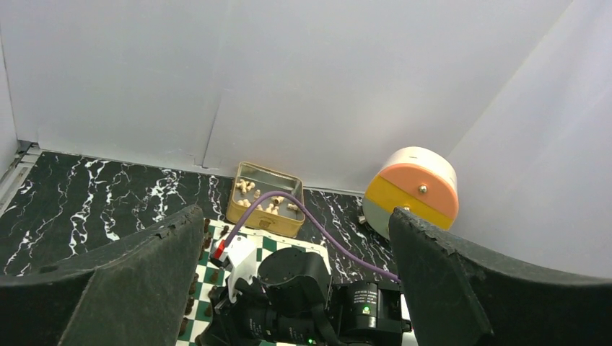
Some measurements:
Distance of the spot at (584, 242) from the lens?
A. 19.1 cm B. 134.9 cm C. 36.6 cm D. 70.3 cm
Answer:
D
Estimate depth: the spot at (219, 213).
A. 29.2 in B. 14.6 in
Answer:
A
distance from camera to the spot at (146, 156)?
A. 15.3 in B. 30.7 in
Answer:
B
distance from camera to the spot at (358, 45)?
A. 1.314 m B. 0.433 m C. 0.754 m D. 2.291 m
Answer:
C
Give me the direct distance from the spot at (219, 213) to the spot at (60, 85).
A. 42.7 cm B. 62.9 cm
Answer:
A
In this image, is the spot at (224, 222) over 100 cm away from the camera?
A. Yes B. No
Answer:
B
